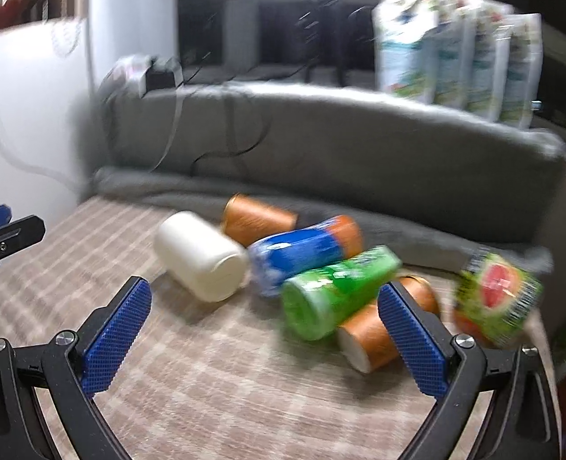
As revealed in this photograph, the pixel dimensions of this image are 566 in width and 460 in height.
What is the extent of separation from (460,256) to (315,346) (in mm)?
214

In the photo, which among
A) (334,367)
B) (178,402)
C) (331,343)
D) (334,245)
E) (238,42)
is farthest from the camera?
(238,42)

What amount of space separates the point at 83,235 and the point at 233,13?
1.040m

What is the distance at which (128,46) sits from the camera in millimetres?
471

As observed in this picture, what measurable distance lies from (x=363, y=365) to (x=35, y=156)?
61.7 centimetres

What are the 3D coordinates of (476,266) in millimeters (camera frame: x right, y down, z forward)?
(206, 44, 238)

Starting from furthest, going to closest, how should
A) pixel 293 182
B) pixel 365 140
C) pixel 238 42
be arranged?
pixel 238 42 > pixel 293 182 > pixel 365 140

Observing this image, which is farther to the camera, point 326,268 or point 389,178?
point 389,178

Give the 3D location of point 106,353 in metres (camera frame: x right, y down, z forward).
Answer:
(-0.055, 0.042, 0.068)

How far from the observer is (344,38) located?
1.137 ft

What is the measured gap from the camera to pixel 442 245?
1.011 ft

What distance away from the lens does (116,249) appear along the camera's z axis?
0.351 m

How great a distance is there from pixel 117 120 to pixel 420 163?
54.1 cm

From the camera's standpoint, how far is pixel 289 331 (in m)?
0.270

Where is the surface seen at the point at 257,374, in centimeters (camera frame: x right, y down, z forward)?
(-2.1, 13.4, 22.7)

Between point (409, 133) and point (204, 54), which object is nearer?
point (409, 133)

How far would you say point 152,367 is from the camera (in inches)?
8.54

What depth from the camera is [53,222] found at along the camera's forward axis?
0.430 m

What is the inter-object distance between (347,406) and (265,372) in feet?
0.267

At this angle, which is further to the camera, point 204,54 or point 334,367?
point 204,54

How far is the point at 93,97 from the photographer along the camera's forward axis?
1.453ft

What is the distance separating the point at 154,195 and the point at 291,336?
33.8 centimetres

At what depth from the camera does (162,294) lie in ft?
0.972
